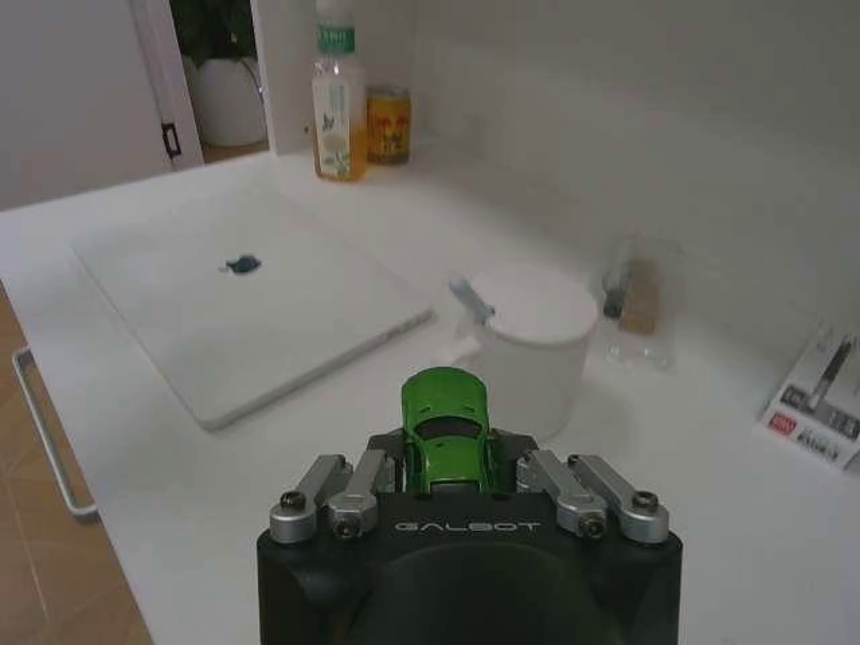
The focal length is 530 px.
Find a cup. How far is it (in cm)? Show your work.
Position in the image: (527, 350)
Edges: (458, 325), (582, 366)
Apparent size = sqrt((582 - 458)^2 + (366 - 325)^2) = 131 px
Physical size: about 8.3 cm
Distance from the camera = focal length * physical size / apparent size = 530 * 8.3 / 131 = 33.6 cm
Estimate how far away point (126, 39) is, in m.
1.750
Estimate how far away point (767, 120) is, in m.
0.469
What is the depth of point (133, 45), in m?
1.768
